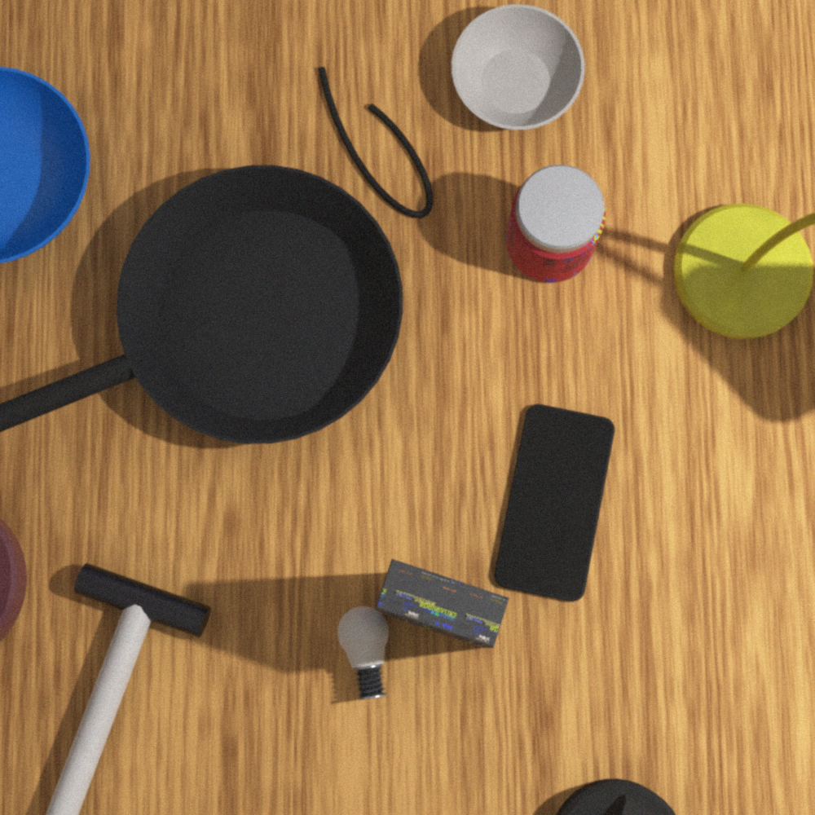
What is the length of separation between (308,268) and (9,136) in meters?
0.293

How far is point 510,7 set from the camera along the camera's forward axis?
1213 mm

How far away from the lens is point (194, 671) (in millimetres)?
1154

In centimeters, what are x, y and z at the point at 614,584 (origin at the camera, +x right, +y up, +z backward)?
(17.3, -14.8, -116.2)

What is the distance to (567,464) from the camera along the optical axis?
1.171 meters

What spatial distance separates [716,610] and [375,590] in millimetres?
284

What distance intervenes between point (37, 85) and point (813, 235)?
68.5cm

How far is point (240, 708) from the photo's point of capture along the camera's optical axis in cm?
114.8

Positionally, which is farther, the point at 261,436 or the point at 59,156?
the point at 59,156

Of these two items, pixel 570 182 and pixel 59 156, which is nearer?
pixel 570 182

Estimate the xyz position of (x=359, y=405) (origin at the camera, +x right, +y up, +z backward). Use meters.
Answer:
(-0.041, 0.002, -1.191)

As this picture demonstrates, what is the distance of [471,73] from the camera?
1.228 meters

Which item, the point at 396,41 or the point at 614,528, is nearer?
the point at 614,528

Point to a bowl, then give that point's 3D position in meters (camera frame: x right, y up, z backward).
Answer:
[517,67], at (0.098, 0.302, -1.237)

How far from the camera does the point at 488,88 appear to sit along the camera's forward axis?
1234mm

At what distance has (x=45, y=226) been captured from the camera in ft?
3.964

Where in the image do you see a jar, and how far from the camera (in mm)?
(555, 223), 1112 mm

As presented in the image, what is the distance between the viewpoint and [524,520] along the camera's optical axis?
3.818ft

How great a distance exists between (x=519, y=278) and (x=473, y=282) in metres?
0.040
